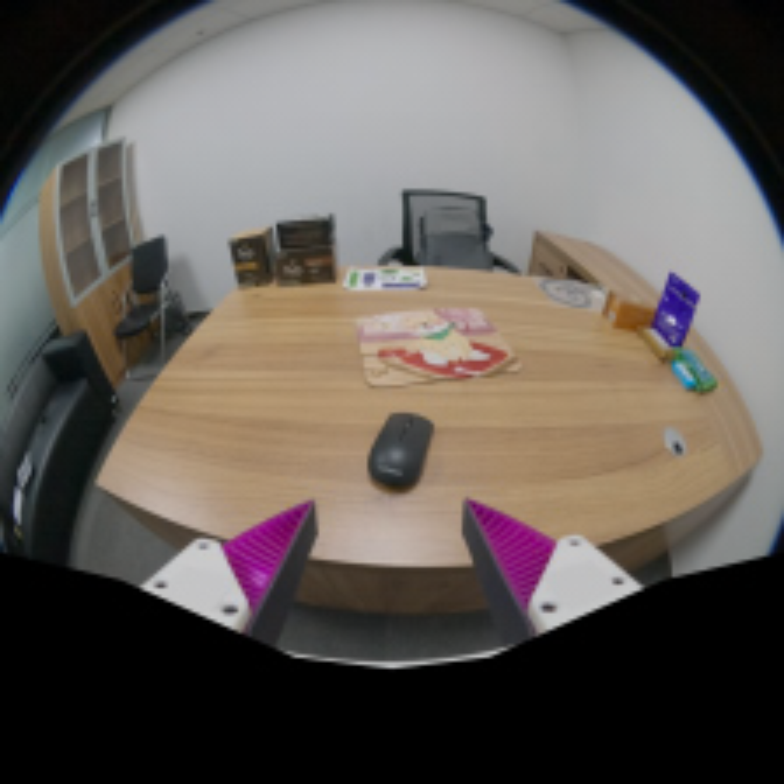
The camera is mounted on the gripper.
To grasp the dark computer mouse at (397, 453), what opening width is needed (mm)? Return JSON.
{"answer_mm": 54}
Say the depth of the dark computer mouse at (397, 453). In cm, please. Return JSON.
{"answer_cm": 32.2}
